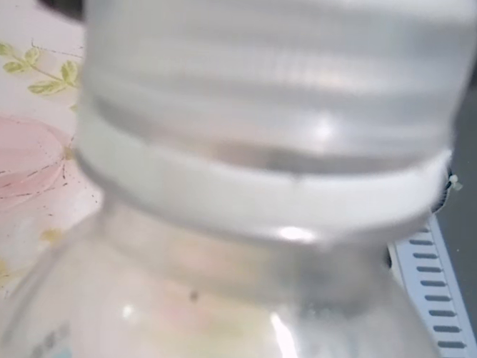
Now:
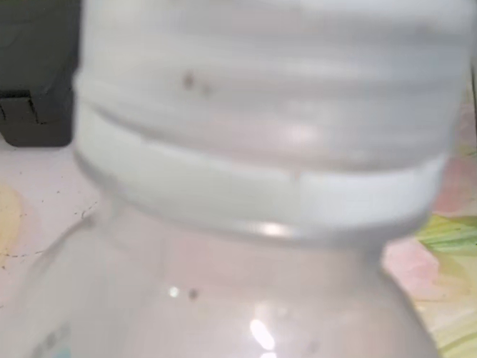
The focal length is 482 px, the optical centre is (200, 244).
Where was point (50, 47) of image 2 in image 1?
out of view
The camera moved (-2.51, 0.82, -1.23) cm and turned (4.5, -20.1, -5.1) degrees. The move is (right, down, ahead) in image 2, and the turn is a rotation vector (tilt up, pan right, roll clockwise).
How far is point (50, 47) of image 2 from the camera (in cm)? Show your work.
Match in image 1: out of view, so can't triangulate
Depth ≈ 48.2 cm
